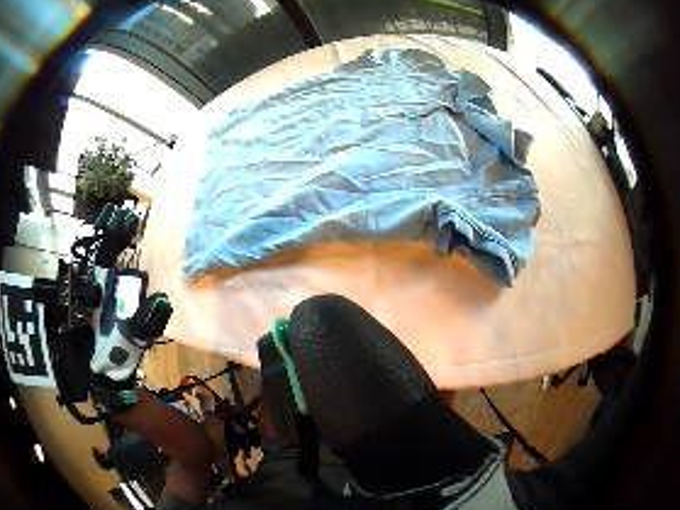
> Length of the straight line joining the point at x=186, y=257 and the point at x=205, y=306? Answer in millimetres. Roughly is fine.
96
> Give me the range from the camera to the point at x=249, y=320. Answer in millimetres. Roughly is fine.
194
> Please tell me the depth of the point at x=186, y=257 as seen from the camera. Answer in millimetres. Roughly is fine.
243
